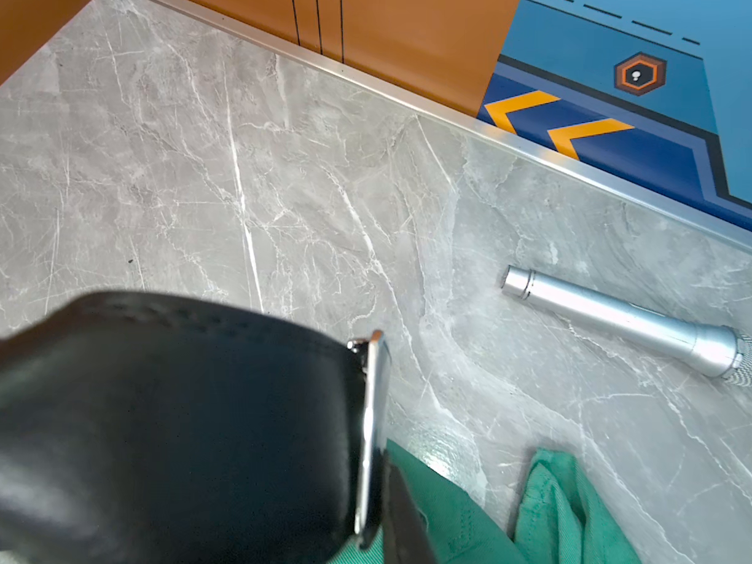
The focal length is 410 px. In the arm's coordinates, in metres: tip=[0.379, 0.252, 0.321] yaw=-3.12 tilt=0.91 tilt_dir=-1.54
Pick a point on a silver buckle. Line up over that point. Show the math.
Silver buckle: pixel (373, 354)
Going straight down, the gripper lands at: (357, 487)
Gap right in the picture ≈ 0.004 m
Gap up in the picture ≈ 0.024 m
Picture right, in the arm's axes = (cos(yaw), sin(yaw)) = (cos(-3.12), sin(-3.12)) = (-1.000, -0.022)
Picture up, in the arm's axes = (-sin(yaw), cos(yaw)) = (0.022, -1.000)
Move = gap right · picture right + gap up · picture up = 0.004 · (-1.000, -0.022) + 0.024 · (0.022, -1.000) = (-0.003, -0.024) m
Target = tip + move = (0.379, 0.252) + (-0.003, -0.024) = (0.376, 0.228) m
Distance to move = √((-0.003)² + (-0.024)²) = 0.024 m
Lined up before moving (within 0.02 m)? 0.024 ≥ 0.02, so no
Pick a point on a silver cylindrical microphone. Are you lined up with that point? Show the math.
Silver cylindrical microphone: pixel (717, 351)
Going straight down, the gripper lands at: (357, 487)
Gap right in the picture ≈ 0.324 m
Gap up in the picture ≈ 0.091 m
Picture right, in the arm's axes = (cos(yaw), sin(yaw)) = (cos(-3.12), sin(-3.12)) = (-1.000, -0.022)
Picture up, in the arm's axes = (-sin(yaw), cos(yaw)) = (0.022, -1.000)
Move = gap right · picture right + gap up · picture up = 0.324 · (-1.000, -0.022) + 0.091 · (0.022, -1.000) = (-0.322, -0.098) m
Target = tip + move = (0.379, 0.252) + (-0.322, -0.098) = (0.057, 0.154) m
Distance to move = √((-0.322)² + (-0.098)²) = 0.337 m
Lined up (within 0.02 m)? 0.337 ≥ 0.02, so no
